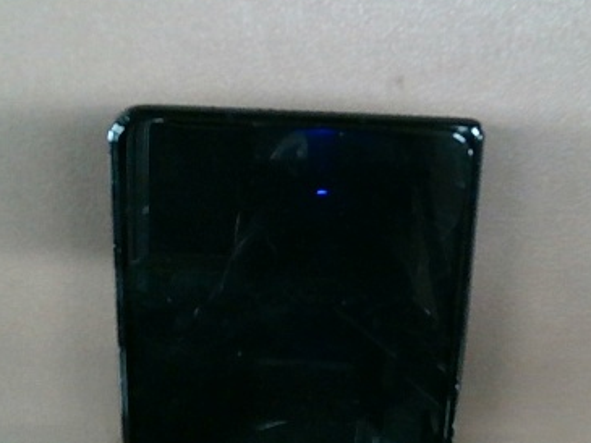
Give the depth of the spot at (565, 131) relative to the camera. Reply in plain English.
I'd estimate 4.8 inches.
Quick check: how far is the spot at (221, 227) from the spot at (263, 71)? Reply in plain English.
~1.2 inches
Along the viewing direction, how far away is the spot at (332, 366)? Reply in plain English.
Approximately 4.8 inches.
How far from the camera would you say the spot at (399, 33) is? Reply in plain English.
The depth is 4.7 inches.
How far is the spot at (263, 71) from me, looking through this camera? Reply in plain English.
I'd say 4.8 inches.
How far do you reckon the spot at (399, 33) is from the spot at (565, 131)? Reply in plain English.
About 1.5 inches.
